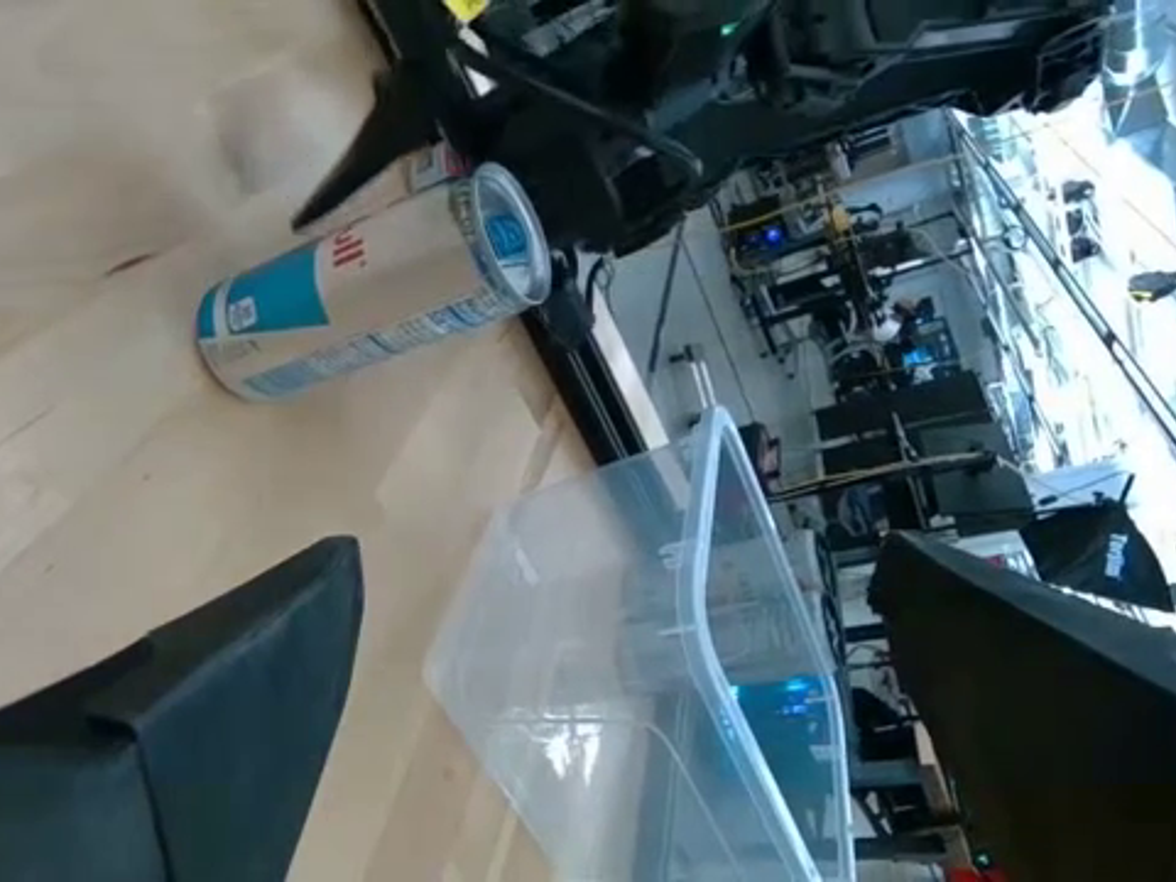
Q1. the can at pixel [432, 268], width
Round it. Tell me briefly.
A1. I'd put it at 2 in.

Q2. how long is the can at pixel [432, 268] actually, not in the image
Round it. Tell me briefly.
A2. Roughly 6 in.

